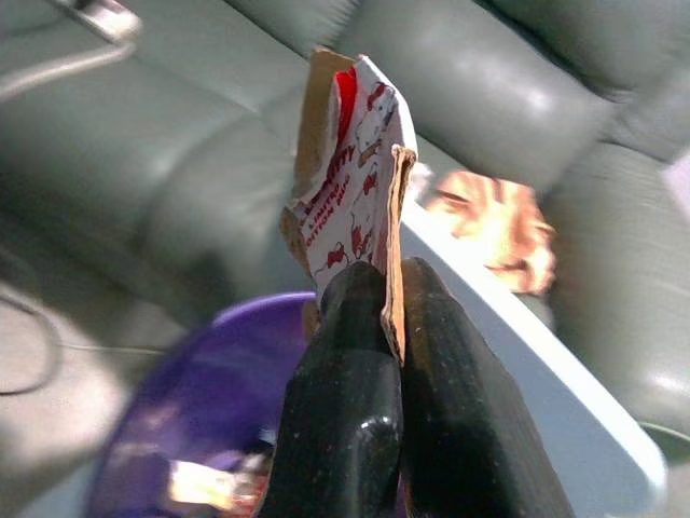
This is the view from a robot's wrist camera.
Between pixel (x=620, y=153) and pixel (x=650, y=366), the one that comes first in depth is pixel (x=650, y=366).
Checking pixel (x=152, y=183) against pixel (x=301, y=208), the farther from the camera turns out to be pixel (x=152, y=183).
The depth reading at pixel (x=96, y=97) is 551 millimetres.
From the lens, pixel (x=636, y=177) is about 830 millimetres away.
